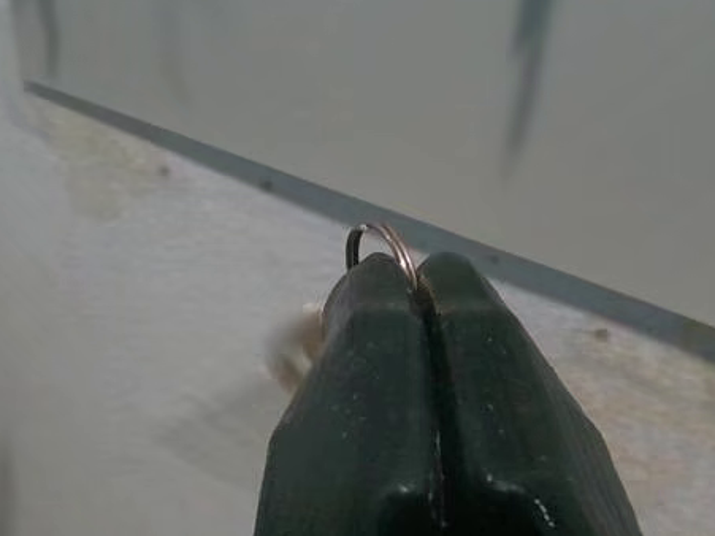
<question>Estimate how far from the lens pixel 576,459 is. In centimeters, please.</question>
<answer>6.2 centimeters.</answer>
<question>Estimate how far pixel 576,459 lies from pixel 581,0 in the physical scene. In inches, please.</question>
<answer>I get 4.5 inches.</answer>
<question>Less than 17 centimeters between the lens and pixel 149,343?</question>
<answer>no</answer>
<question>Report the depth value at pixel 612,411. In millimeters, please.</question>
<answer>I'd say 181 millimeters.</answer>
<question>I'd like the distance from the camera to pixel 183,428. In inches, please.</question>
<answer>Approximately 12.4 inches.</answer>
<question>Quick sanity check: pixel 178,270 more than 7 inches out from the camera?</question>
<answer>yes</answer>
